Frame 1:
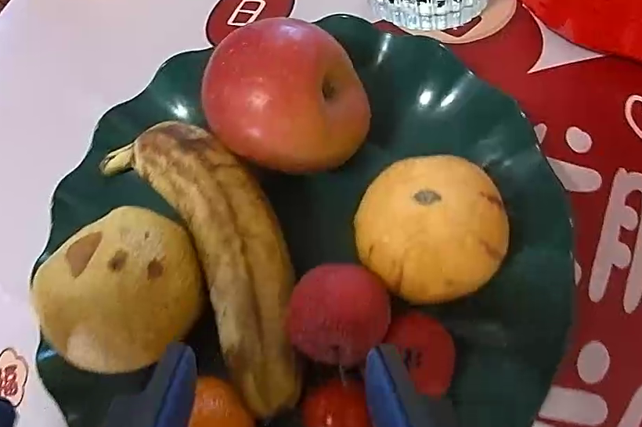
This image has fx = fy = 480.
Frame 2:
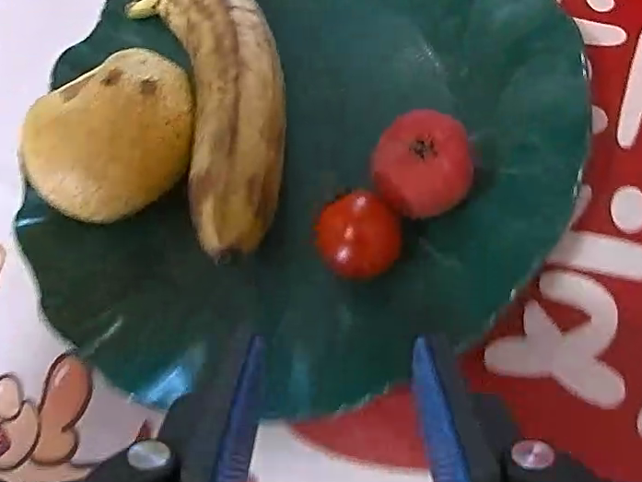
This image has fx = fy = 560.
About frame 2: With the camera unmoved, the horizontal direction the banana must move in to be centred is right.
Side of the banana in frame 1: left.
